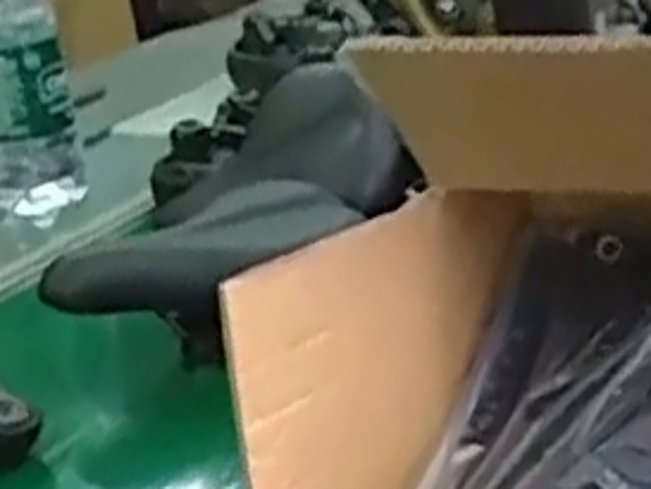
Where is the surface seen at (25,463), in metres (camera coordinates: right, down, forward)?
(-0.210, 0.154, 0.952)

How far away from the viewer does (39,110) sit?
1363 millimetres

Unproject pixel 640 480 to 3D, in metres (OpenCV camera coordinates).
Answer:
(0.144, 0.108, 0.597)

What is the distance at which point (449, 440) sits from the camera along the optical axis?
685mm

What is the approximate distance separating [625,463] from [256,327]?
183 mm

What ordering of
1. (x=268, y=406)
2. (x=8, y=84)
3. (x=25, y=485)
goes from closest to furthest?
(x=268, y=406), (x=25, y=485), (x=8, y=84)

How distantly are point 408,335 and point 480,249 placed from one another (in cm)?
7.4

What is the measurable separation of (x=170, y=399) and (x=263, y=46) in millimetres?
579

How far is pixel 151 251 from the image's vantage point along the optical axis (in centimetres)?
99.0

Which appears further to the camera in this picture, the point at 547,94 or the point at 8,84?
the point at 8,84

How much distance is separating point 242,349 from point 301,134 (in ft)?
2.400

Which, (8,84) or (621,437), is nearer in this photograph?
(621,437)

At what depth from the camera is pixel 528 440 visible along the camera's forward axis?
0.651m

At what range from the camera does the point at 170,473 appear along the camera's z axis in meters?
1.299

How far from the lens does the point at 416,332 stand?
66.3 cm

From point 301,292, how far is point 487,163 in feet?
0.329

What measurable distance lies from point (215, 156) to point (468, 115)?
78.9cm

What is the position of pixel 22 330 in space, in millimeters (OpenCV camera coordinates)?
(-280, 80, 1264)

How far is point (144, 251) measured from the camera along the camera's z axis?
0.987m

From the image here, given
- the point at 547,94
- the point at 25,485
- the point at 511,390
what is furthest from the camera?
the point at 25,485

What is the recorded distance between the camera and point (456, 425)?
2.275ft

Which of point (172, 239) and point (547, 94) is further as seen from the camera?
point (172, 239)

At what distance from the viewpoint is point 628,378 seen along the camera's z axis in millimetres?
630
